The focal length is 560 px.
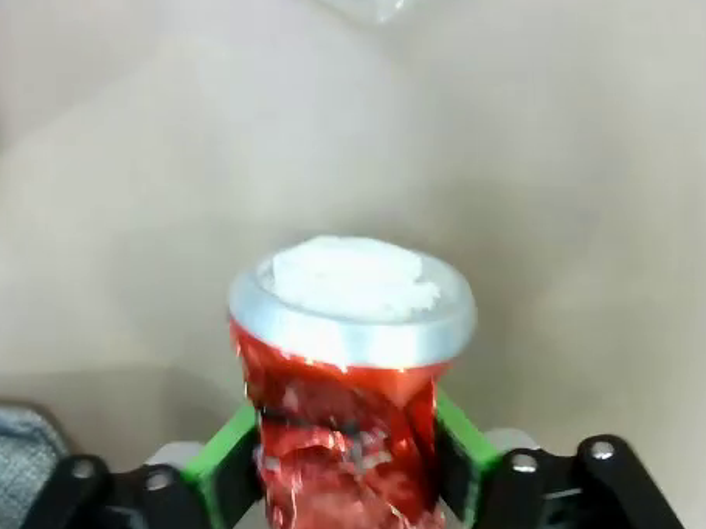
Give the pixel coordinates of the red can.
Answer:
[353,312]

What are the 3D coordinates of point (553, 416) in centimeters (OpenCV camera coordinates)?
(6.0, 4.5, 15.9)

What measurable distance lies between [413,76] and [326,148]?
0.093ft

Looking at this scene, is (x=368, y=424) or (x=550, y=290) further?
(x=550, y=290)

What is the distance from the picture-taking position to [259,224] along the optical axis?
0.15 metres

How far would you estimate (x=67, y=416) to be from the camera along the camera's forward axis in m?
0.17

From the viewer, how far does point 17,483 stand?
0.485 ft

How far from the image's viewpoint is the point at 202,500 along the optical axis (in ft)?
0.33

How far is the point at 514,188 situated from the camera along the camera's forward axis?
14.0cm

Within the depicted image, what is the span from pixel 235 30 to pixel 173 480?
0.11 m

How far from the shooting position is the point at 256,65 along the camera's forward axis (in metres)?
0.14

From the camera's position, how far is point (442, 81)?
0.437 feet

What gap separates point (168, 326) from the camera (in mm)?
158

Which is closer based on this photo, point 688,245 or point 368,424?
point 368,424

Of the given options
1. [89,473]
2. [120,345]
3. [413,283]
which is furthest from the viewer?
[120,345]

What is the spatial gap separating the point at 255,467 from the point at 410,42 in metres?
0.11

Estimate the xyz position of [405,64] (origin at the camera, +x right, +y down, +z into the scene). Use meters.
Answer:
(0.013, -0.049, 0.133)

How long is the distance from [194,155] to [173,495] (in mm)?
87
